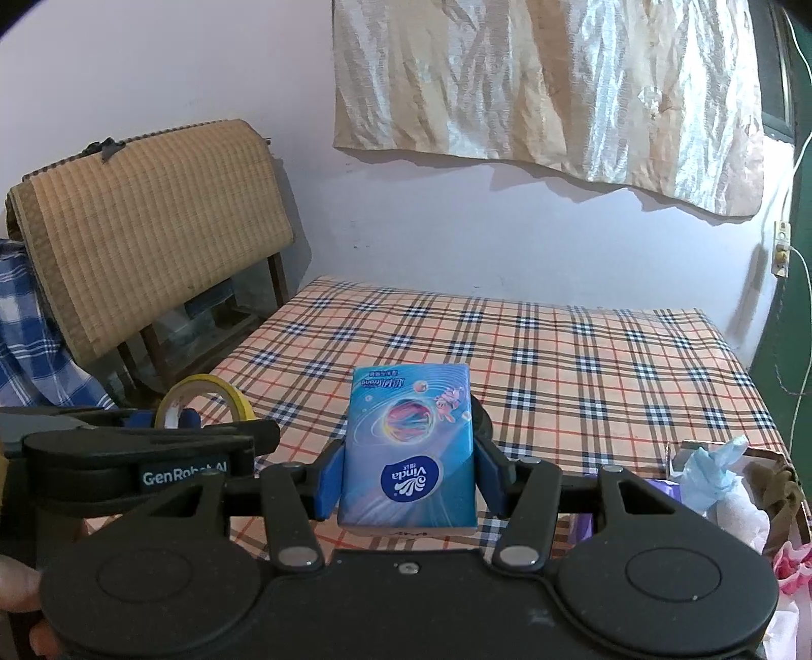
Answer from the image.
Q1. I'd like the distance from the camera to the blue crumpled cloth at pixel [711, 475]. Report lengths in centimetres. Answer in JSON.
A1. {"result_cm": 25.7}

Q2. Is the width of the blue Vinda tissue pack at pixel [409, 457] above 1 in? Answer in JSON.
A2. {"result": true}

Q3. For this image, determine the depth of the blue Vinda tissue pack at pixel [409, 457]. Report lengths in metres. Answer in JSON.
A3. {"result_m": 0.125}

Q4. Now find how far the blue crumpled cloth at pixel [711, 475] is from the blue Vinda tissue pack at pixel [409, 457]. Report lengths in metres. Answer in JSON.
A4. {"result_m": 0.321}

